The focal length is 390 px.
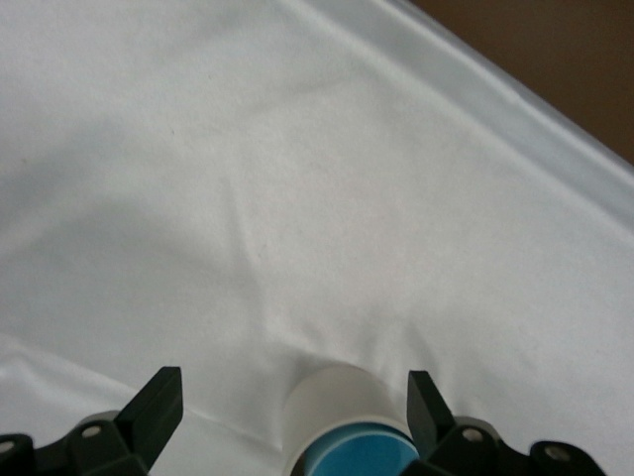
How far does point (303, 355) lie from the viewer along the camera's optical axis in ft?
0.983

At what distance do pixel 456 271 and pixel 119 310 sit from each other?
0.260 meters

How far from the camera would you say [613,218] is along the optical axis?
12.48 inches

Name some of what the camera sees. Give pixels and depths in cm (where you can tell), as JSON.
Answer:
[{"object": "cloth", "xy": [296, 148], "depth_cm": 28.5}, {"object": "mug", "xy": [343, 396]}, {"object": "blue cup", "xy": [361, 454], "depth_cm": 22.8}]

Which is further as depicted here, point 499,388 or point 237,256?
point 499,388

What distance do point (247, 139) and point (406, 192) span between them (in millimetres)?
127

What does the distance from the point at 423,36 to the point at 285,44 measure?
0.340 ft

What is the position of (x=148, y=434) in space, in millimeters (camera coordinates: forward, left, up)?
(122, 55, -61)

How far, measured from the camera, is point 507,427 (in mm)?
325

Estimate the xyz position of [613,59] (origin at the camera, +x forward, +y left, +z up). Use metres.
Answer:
(0.304, -0.234, 0.146)

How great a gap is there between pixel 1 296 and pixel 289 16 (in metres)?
0.287

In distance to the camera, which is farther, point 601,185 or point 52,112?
point 601,185

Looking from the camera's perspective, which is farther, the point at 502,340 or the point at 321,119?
the point at 502,340

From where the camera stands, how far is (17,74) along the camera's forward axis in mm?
260

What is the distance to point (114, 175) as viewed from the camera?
0.272 metres

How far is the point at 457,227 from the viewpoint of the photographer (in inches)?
11.98

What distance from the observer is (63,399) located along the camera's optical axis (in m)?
0.281

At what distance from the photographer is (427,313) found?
12.12 inches
